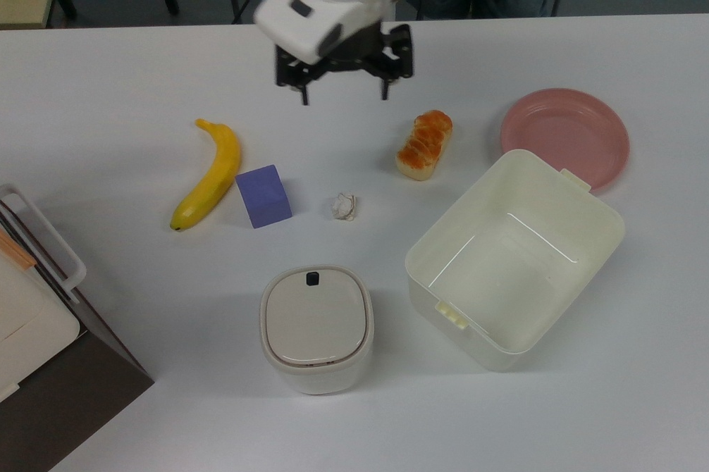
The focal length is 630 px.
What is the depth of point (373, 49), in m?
0.653
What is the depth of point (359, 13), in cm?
54.7
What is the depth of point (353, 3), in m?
0.533
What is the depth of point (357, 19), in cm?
55.3
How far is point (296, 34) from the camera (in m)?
0.532
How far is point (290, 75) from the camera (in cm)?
68.5
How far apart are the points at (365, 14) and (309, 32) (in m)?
0.058
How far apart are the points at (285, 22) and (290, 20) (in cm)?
0.4
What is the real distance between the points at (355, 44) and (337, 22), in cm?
6.3
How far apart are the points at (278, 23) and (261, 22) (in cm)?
1.7
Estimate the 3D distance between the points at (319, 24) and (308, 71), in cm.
14.5
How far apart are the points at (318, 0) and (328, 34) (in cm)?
2.8
